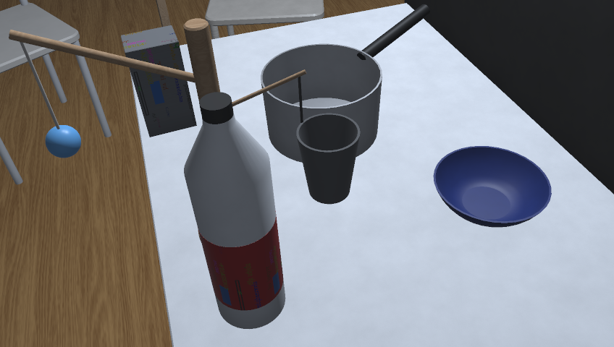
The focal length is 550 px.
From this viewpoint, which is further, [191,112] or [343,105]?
[191,112]

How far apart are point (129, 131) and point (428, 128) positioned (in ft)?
5.333

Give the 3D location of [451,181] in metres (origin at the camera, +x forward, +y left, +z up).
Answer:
(0.848, -0.221, -0.012)

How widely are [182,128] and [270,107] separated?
7.97 inches

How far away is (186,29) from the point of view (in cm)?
58.9

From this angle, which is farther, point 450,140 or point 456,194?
point 450,140

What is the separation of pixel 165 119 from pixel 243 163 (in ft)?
1.615

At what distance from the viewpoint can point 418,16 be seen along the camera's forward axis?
39.53 inches

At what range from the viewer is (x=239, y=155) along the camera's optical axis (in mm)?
530

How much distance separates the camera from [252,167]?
53.9cm

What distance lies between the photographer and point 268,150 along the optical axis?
95.0 centimetres

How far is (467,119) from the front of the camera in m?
0.990

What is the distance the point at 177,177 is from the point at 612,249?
2.150 ft

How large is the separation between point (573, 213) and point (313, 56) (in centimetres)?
50.0

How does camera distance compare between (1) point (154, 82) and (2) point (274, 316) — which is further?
(1) point (154, 82)

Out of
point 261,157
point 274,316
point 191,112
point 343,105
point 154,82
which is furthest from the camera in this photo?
point 191,112

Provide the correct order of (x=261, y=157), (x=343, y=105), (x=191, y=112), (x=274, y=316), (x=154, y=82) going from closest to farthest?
(x=261, y=157)
(x=274, y=316)
(x=343, y=105)
(x=154, y=82)
(x=191, y=112)

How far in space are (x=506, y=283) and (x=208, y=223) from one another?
1.325 ft

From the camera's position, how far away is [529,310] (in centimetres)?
69.1

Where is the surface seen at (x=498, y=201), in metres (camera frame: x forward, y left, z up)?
(0.829, -0.287, -0.042)

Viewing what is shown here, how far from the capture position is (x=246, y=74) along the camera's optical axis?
113.8cm

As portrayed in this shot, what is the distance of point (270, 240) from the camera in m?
0.609

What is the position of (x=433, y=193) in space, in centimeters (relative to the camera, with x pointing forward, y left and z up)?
(85.4, -19.5, -3.1)
